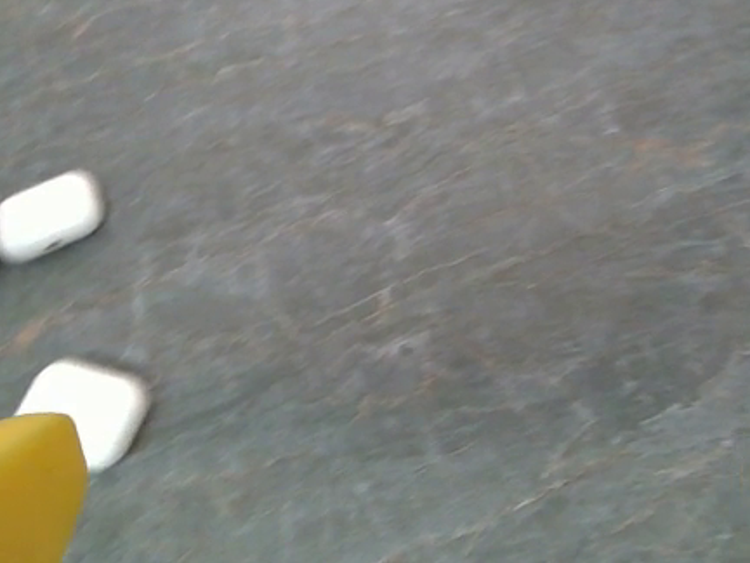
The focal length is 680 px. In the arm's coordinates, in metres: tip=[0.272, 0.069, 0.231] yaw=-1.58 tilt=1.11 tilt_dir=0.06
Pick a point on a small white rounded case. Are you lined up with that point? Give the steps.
Small white rounded case: at (49, 216)
Spot straight below the gripper: below the image
Error right in the image ≈ -0.239 m
Error up in the image ≈ 0.195 m
Image right, in the arm's axes = (cos(yaw), sin(yaw)) = (cos(-1.58), sin(-1.58)) = (-0.009, -1.000)
Image up, in the arm's axes = (-sin(yaw), cos(yaw)) = (1.000, -0.009)
Move = error right × image right + error up × image up = -0.239 × (-0.009, -1.000) + 0.195 × (1.000, -0.009) = (0.197, 0.237) m
Goal = tip + move = (0.272, 0.069) + (0.197, 0.237) = (0.469, 0.306) m
Distance to move = √(0.197² + 0.237²) = 0.308 m
Lined up (within 0.02 m)? 0.308 ≥ 0.02, so no
